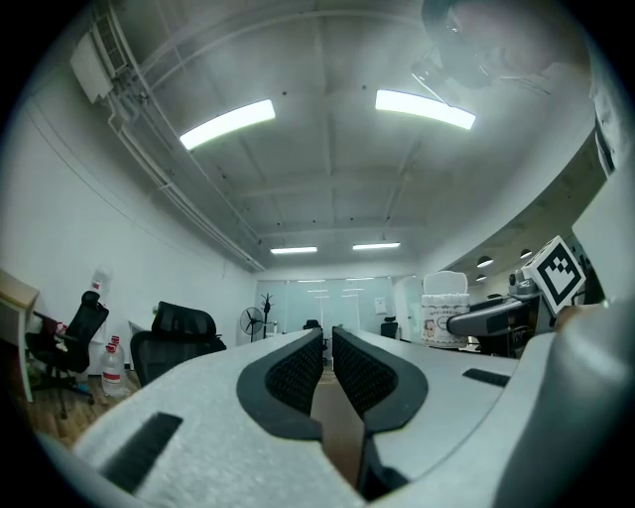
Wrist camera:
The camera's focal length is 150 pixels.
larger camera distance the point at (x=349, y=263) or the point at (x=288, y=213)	the point at (x=349, y=263)
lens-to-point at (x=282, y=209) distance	3.65 metres
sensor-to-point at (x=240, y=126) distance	1.11 metres
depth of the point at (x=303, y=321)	3.96 metres
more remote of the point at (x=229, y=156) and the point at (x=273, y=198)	the point at (x=273, y=198)
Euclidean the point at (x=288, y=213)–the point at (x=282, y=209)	0.20 metres
